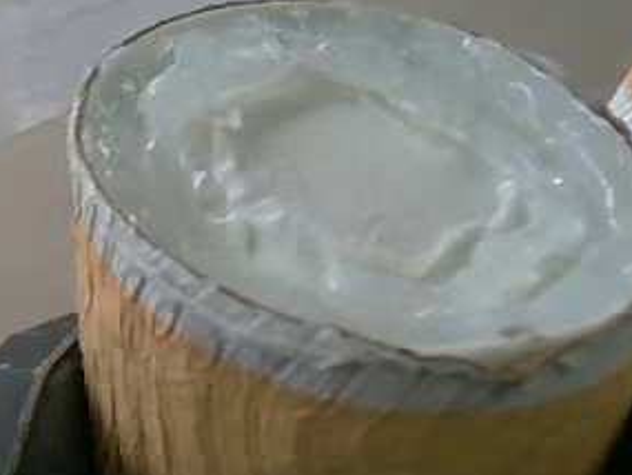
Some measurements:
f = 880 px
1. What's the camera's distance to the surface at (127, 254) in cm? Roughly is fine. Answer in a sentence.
The range from the camera to the surface at (127, 254) is 7 cm.
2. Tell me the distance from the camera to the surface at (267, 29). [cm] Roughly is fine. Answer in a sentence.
The camera is separated from the surface at (267, 29) by 9 cm.
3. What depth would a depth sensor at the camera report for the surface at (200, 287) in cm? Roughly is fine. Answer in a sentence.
The depth of the surface at (200, 287) is 6 cm.
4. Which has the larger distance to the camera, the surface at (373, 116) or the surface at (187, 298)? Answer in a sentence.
Of the surface at (373, 116) and the surface at (187, 298), the one farther from the camera is the surface at (373, 116).
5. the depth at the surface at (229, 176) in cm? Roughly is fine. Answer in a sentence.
From the lens, the surface at (229, 176) is about 7 cm away.
